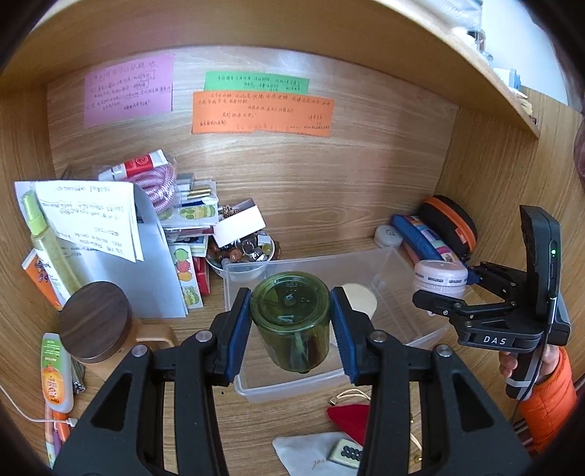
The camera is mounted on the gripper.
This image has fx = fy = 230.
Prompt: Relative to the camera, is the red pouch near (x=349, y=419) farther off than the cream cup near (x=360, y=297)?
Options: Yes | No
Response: No

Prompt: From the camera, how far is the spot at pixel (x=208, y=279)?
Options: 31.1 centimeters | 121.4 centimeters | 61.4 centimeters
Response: 31.1 centimeters

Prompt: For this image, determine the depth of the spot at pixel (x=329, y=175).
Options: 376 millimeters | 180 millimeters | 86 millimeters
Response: 376 millimeters

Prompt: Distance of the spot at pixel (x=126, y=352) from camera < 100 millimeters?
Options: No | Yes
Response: No

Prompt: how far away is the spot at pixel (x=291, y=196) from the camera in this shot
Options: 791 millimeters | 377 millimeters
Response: 377 millimeters

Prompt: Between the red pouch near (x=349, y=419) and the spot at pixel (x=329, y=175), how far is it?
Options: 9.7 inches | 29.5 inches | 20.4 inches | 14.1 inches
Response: 14.1 inches

